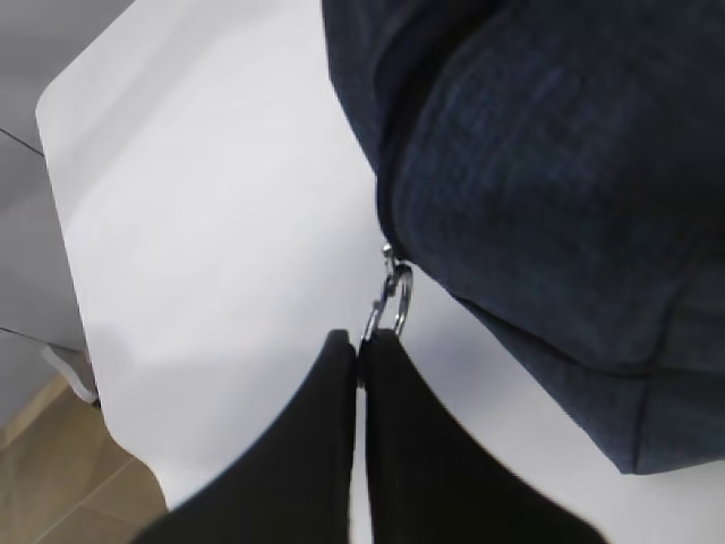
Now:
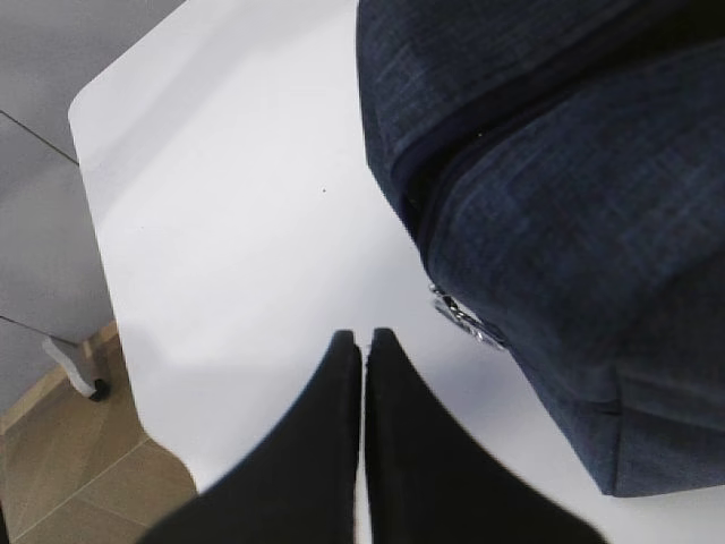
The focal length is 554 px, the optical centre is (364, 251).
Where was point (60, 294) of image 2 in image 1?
[55, 301]
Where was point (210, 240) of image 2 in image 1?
[176, 233]
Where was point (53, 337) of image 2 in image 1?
[52, 344]
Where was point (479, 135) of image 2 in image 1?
moved
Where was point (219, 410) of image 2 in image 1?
[187, 412]
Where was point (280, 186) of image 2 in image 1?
[247, 171]
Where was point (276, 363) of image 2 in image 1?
[246, 359]
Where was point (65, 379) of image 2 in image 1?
[67, 387]
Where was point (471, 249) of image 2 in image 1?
moved
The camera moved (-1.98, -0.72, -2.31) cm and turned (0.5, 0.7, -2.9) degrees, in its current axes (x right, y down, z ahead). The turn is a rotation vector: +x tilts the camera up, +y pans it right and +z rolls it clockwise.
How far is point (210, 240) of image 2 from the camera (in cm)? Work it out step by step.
Match in image 1: (176, 233)
Lens distortion: small
Corrected for the turn = (176, 233) rotated by (-0.5, -0.7, 2.9) degrees = (170, 228)
Shift in x = 170 − 210 = -40 px
Pixels from centre = 170 − 364 = -194 px
Depth = (focal length × move right − pixels from centre × move ahead) ÷ shift = (554 × (-1.98) − (-194) × (-2.31)) ÷ (-40) = (-1096.92 − 448.14) ÷ (-40) = -1545.06 ÷ (-40) = 38.6 cm
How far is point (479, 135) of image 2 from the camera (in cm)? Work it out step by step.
Match in image 1: it moved, so can't triangulate
Estimated depth ≈ 11.9 cm
